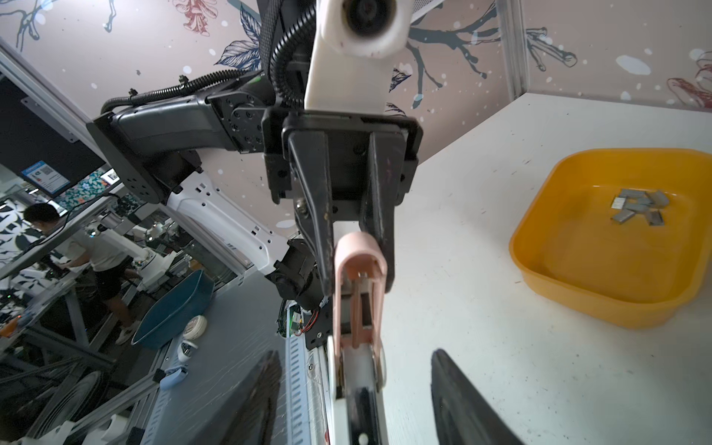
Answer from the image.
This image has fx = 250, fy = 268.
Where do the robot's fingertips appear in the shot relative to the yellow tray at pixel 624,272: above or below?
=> below
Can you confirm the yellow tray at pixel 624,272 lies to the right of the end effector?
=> yes
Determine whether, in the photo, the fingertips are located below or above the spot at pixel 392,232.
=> below
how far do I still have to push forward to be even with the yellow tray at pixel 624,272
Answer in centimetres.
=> 19
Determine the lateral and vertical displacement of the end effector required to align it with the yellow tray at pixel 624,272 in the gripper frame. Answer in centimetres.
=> right: 35, then down: 11
